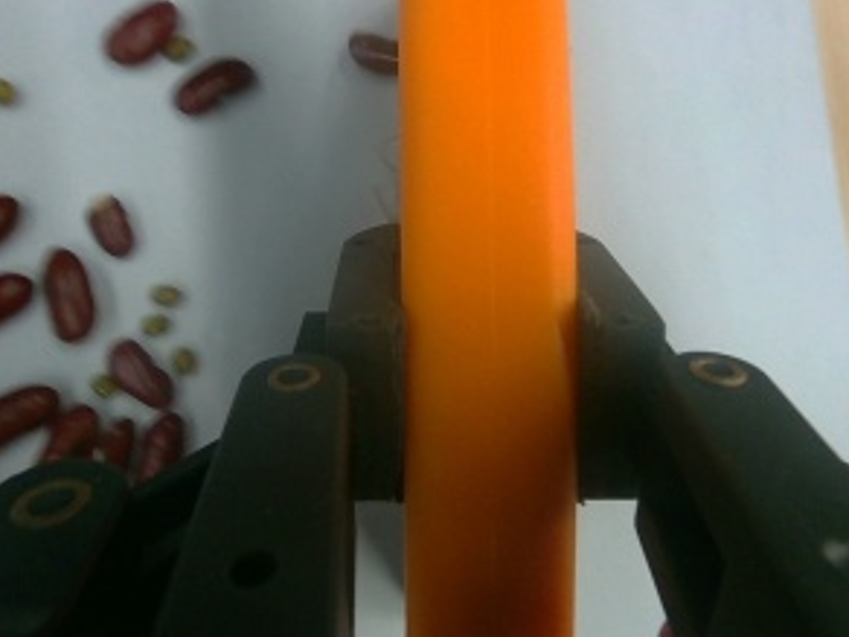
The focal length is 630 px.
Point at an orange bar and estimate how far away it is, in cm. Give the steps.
Position in the image: (487, 213)
Edges: (402, 288), (574, 287)
Apparent span = √((574 - 402)² + (288 - 287)²) = 172 px
Physical span ≈ 1.8 cm
Depth = focal length × physical span / apparent span = 630 × 1.8 / 172 = 6.6 cm
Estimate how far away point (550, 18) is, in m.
0.069
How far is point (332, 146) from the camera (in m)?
0.141
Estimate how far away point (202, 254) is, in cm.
12.7
